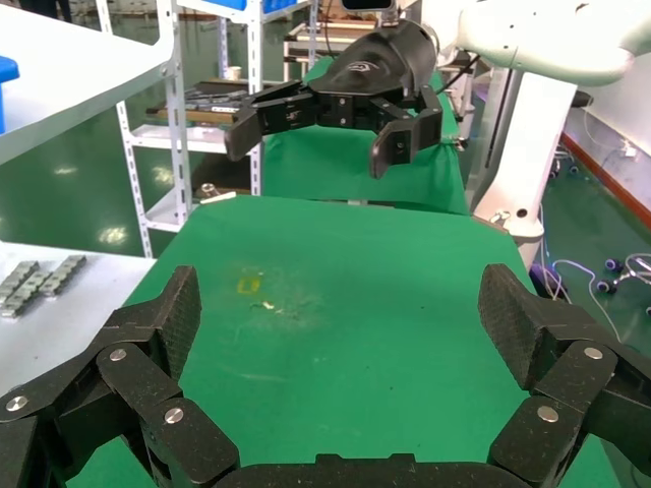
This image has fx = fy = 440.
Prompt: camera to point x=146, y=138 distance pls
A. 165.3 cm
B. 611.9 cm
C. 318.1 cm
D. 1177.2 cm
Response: A.

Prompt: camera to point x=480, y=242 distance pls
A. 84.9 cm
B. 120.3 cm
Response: A.

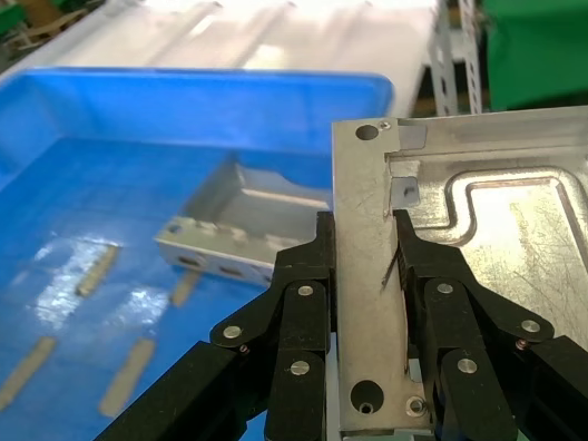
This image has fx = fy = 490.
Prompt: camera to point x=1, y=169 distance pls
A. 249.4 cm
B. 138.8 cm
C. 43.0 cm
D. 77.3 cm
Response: C.

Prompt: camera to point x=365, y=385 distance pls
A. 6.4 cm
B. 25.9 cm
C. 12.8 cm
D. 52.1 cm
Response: C.

